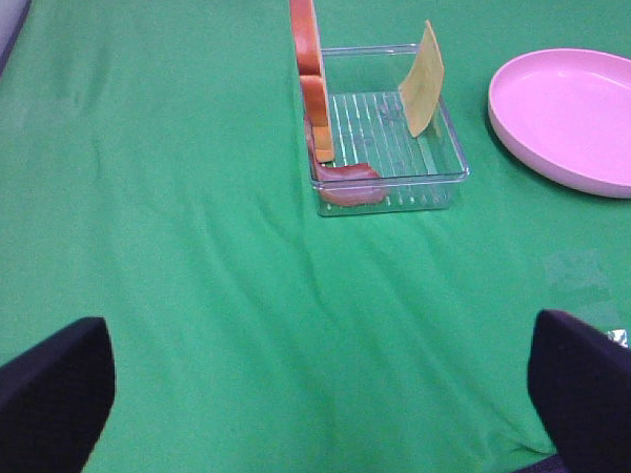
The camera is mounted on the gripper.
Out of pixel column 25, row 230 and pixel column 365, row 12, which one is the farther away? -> pixel column 365, row 12
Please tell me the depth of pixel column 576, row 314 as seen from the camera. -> 40 cm
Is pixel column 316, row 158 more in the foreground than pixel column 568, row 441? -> no
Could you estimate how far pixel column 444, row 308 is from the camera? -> 40 cm
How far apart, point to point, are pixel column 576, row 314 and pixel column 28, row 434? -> 40 cm
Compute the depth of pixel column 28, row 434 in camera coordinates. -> 9 cm
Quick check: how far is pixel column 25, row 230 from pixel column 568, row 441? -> 45 cm
